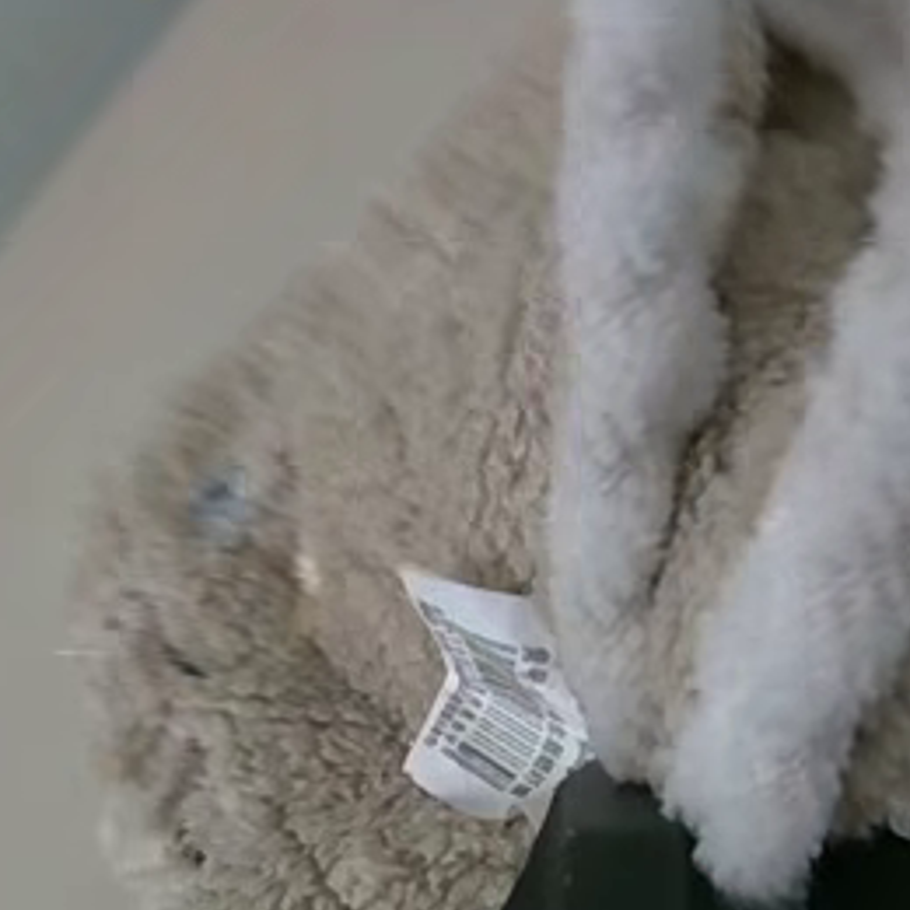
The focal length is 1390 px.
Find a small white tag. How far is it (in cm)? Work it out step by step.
Position in the image: (498, 740)
Endpoints: (493, 591), (498, 815)
Size in the image = sqrt((498 - 493)^2 + (815 - 591)^2) = 224 px
Physical size ≈ 1.8 cm
Depth = focal length * physical size / size in the image = 1390 * 1.8 / 224 = 11.2 cm
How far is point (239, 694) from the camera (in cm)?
12.9
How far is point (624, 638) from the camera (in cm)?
8.0
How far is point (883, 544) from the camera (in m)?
0.069
